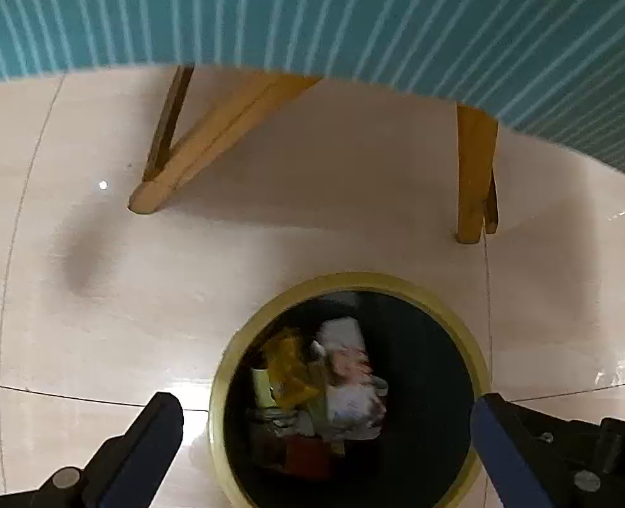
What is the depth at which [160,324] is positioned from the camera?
0.493 m

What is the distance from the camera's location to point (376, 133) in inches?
24.85

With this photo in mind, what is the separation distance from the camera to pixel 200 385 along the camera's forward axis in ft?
1.583

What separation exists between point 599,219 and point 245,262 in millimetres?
747

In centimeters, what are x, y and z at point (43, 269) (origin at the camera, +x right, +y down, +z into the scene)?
(-39.4, 1.3, 47.8)

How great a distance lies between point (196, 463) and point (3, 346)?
33.9cm

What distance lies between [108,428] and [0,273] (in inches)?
11.53

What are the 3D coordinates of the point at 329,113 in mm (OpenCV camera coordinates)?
(26, -234, 625)

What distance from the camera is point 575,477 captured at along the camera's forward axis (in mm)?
64

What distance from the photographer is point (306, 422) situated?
1.292 ft

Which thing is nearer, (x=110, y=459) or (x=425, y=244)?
(x=110, y=459)

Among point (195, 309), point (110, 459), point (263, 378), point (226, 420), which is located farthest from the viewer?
point (195, 309)

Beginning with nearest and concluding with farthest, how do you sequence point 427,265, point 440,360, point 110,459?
point 110,459 < point 440,360 < point 427,265

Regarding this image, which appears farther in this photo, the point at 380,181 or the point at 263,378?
the point at 380,181

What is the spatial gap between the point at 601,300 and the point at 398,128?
53.9 centimetres

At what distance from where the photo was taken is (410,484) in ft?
1.085

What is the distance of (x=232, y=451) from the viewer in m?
0.285

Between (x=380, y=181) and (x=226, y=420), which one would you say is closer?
(x=226, y=420)

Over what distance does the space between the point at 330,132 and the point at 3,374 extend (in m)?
0.634

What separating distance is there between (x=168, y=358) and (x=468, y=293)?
0.458 meters

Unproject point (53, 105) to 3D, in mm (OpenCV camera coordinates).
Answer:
(-450, -271, 545)

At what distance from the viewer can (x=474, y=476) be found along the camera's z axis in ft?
0.890

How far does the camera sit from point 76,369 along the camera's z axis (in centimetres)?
45.4
